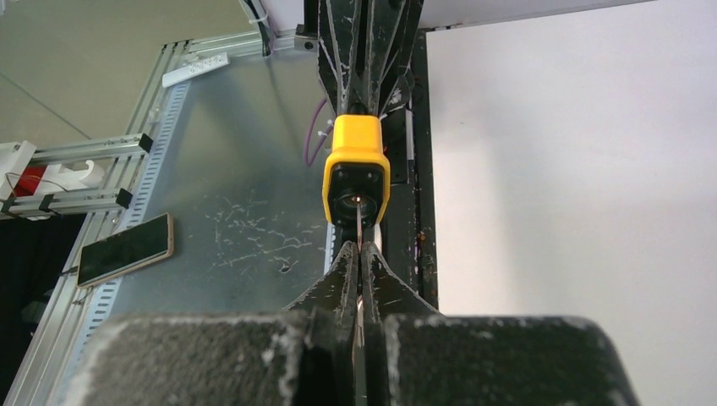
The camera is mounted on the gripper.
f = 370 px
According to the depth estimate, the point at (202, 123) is 70.1 centimetres from the camera.
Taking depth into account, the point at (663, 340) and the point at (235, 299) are 52.0 centimetres apart.
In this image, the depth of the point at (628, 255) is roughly 43.9 centimetres.
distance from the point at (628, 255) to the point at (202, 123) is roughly 71.9 centimetres
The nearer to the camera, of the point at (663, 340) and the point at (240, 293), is the point at (663, 340).
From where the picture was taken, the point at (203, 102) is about 72.9 centimetres away.
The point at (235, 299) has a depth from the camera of 51.1 centimetres.
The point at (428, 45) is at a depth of 67.9 centimetres.
